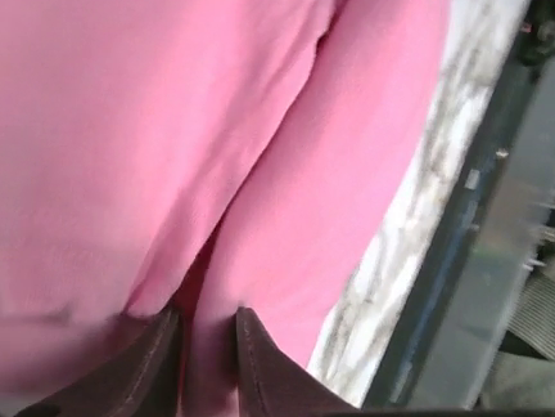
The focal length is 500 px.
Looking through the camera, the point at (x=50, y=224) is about 4.3 inches away.
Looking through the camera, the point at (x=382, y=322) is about 13.3 inches away.
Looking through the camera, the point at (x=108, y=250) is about 4.8 inches away.
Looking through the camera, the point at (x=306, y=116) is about 5.8 inches away.
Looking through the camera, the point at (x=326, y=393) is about 3.2 inches away.
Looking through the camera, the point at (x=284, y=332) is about 6.5 inches away.
